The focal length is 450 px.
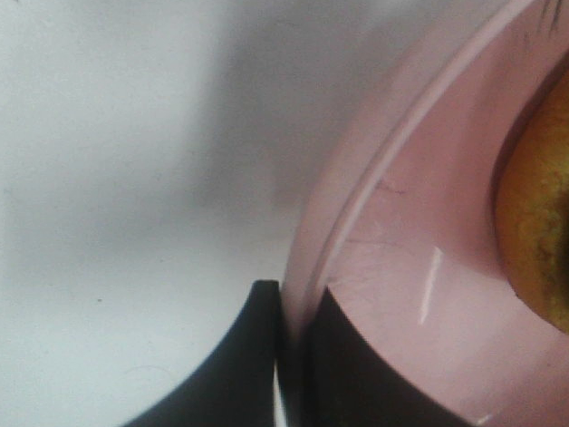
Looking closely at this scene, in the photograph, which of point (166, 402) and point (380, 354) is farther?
point (380, 354)

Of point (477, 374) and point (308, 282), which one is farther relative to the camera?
point (477, 374)

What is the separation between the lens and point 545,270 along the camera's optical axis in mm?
121

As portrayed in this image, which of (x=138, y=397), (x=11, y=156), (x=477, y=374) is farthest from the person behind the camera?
(x=138, y=397)

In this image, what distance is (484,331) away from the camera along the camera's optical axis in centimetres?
14.0

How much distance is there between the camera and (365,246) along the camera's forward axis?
0.371ft

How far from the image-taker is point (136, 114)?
0.129 metres

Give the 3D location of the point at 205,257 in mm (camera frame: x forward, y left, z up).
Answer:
(154, 27, -15)

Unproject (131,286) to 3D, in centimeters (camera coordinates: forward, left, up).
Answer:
(14.9, 5.0, -2.4)

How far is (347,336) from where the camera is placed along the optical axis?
3.45 inches

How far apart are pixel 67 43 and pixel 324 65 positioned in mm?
74

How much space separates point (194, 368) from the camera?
171 mm

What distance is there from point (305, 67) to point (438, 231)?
0.065 meters

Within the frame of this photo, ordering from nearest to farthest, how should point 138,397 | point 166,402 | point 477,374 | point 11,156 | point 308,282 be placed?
point 166,402
point 308,282
point 11,156
point 477,374
point 138,397

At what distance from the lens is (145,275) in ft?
0.490

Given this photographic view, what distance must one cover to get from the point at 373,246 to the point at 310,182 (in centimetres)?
5.0

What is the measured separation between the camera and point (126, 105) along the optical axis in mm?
127

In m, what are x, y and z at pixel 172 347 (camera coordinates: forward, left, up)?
(0.164, 0.040, -0.047)

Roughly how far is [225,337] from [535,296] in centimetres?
8.8

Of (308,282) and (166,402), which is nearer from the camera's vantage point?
(166,402)

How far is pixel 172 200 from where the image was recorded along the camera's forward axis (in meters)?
0.143

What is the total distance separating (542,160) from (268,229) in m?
0.086

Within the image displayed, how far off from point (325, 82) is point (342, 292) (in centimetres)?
6.9
